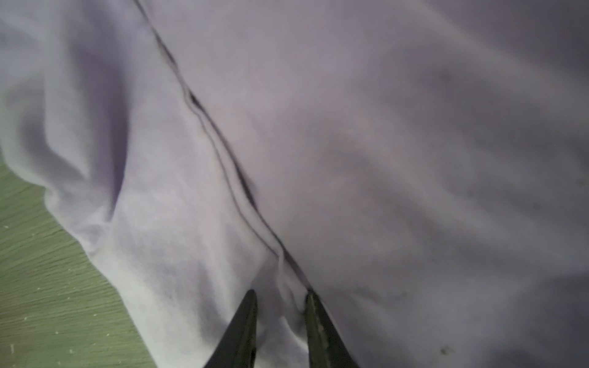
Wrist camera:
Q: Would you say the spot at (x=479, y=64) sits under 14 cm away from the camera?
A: Yep
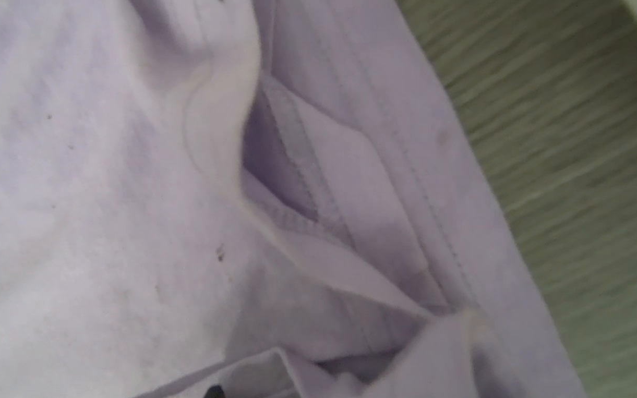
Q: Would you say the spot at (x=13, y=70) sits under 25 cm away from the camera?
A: Yep
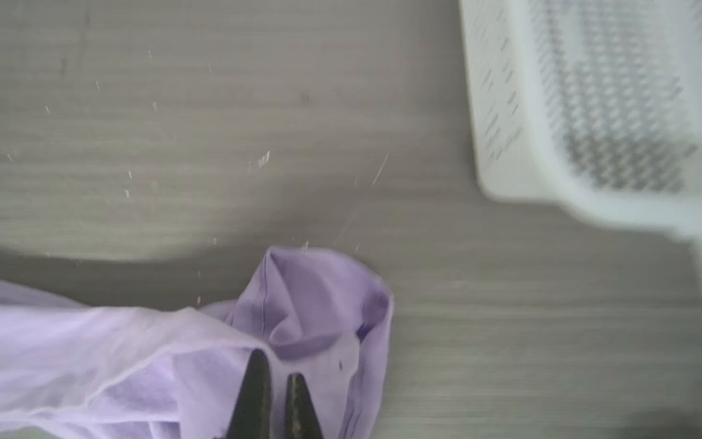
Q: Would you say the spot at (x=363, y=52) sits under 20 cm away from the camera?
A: Nope
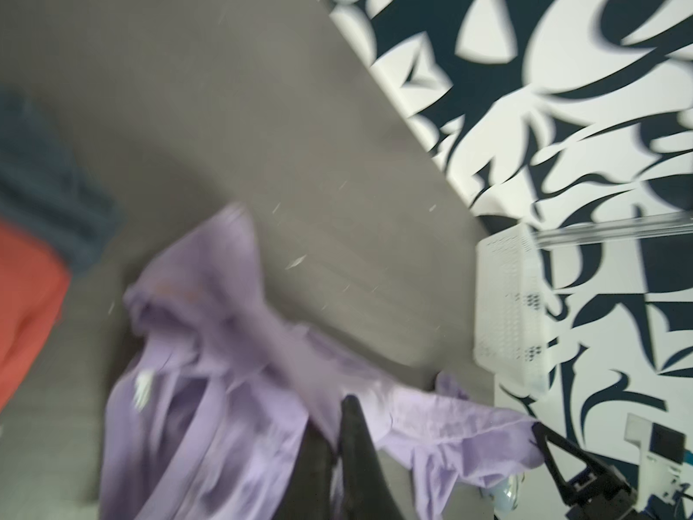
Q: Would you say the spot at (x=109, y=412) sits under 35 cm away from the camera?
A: Yep
